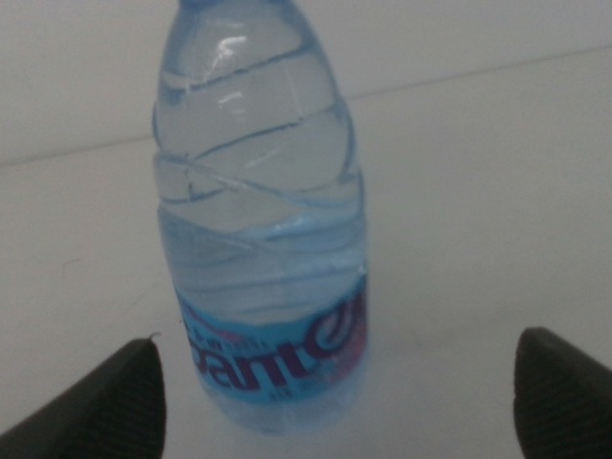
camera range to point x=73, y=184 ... 35.5 centimeters
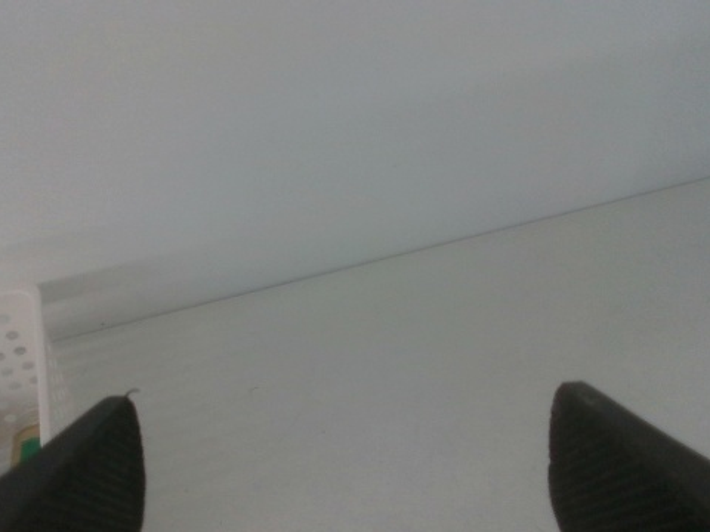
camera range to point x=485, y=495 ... 48.9 centimeters
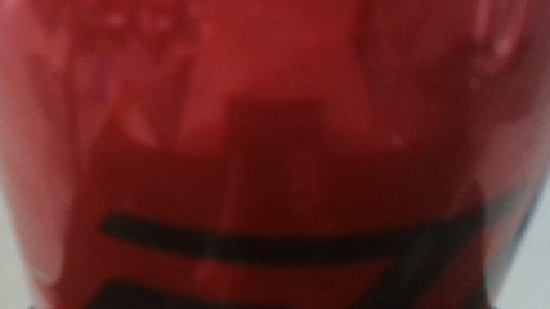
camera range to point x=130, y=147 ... 27.4 centimeters
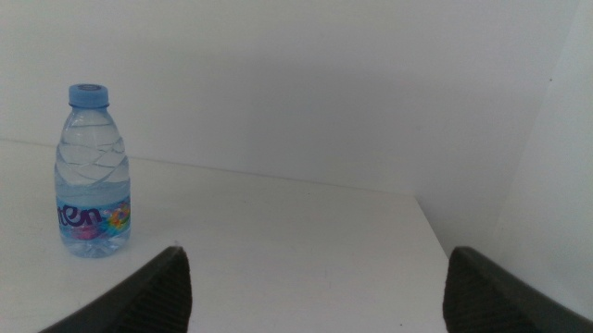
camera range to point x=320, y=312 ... 39.5 centimeters
